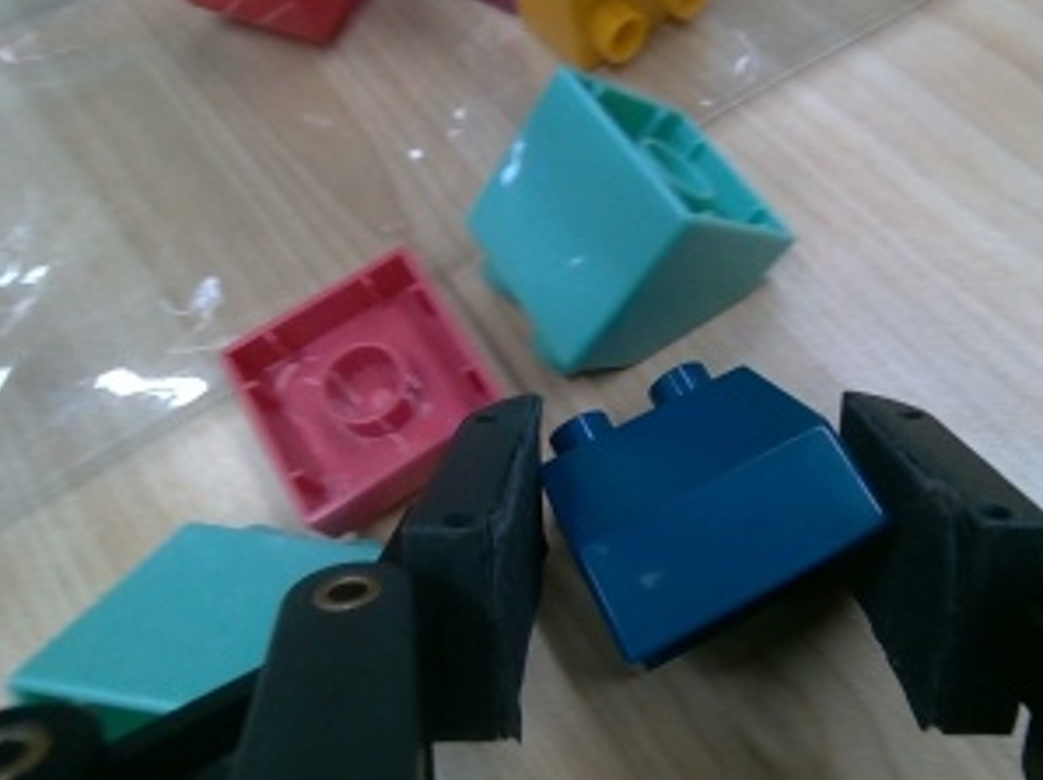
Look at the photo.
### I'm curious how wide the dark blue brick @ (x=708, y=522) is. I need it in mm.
30

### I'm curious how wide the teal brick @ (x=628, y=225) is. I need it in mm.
39

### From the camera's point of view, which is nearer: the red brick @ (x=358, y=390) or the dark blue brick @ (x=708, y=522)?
dark blue brick

